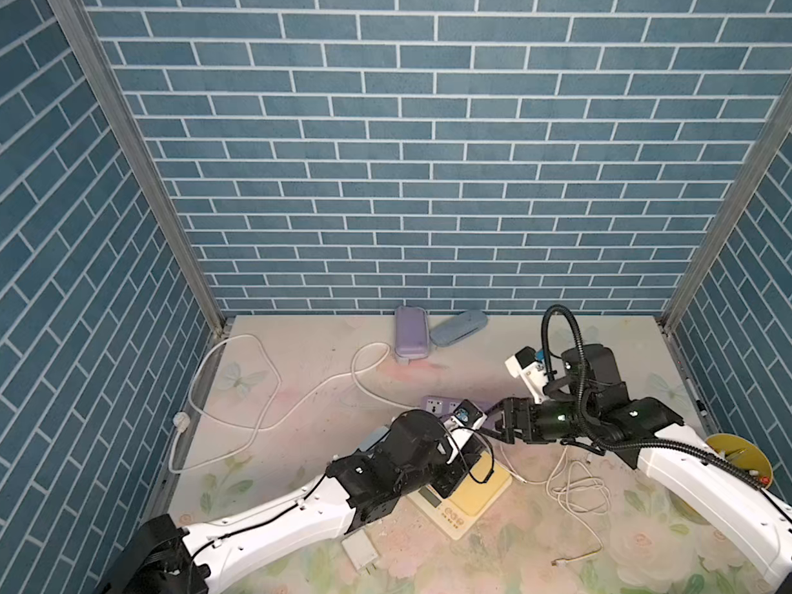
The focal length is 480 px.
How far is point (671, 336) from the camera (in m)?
1.281
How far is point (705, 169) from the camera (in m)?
0.959
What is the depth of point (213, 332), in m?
1.265
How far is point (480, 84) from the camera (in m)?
0.831
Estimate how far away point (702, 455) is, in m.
0.522
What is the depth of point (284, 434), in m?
1.022
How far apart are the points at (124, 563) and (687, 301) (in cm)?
125.7
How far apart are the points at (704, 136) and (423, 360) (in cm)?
72.7
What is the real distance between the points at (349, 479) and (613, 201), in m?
0.814
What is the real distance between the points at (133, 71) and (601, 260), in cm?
100.4
